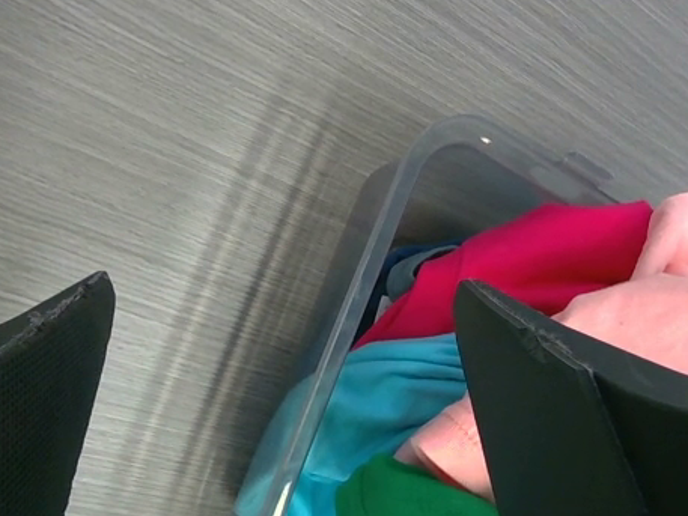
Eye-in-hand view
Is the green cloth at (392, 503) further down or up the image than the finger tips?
down
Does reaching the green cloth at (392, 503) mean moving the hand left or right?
right
